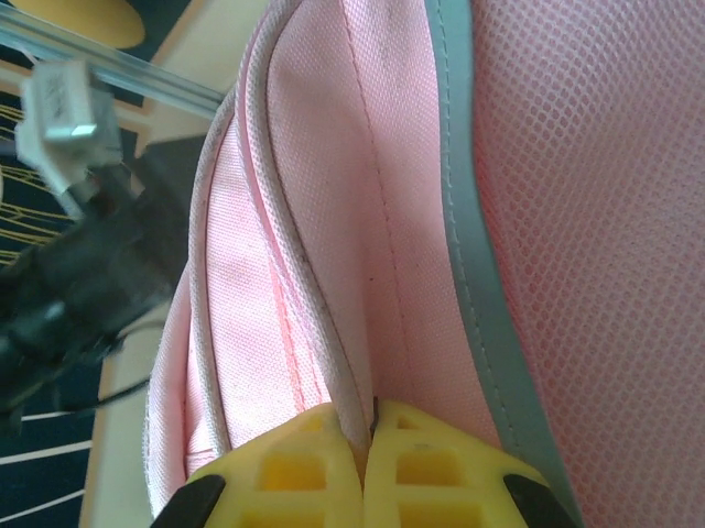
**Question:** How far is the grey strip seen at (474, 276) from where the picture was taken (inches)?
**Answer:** 3.3 inches

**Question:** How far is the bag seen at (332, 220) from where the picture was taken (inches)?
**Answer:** 3.5 inches

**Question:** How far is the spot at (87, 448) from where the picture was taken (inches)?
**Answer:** 26.3 inches

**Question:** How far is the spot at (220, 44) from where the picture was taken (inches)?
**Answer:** 25.3 inches

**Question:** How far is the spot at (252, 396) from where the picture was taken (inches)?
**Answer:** 4.1 inches

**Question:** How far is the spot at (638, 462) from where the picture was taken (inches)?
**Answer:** 3.0 inches

